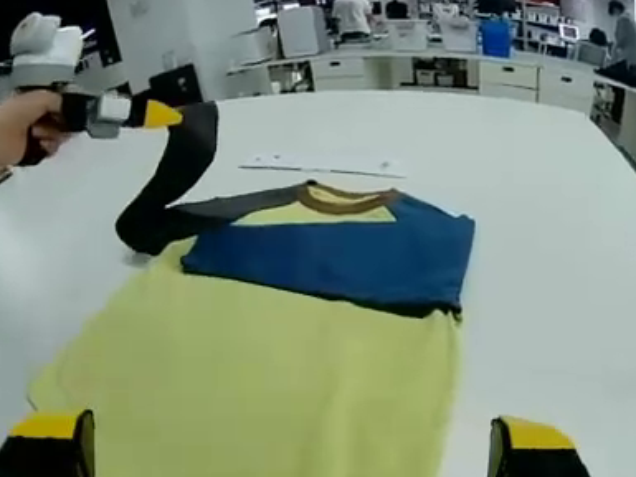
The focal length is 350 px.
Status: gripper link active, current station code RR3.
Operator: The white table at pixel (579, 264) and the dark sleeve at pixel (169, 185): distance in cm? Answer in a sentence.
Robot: I'd say 45.3 cm.
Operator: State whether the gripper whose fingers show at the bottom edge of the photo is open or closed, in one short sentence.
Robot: The gripper is open, with its two fingers spread wide apart.
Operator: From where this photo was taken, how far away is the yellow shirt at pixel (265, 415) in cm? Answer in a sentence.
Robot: It's about 21.8 cm away.
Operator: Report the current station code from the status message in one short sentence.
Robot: The current station code is RR3.
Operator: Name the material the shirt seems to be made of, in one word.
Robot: Fabric
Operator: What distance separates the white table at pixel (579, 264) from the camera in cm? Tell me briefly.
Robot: Approximately 29.4 cm.
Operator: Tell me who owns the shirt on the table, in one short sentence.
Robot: I can't tell who owns the shirt from this photo.
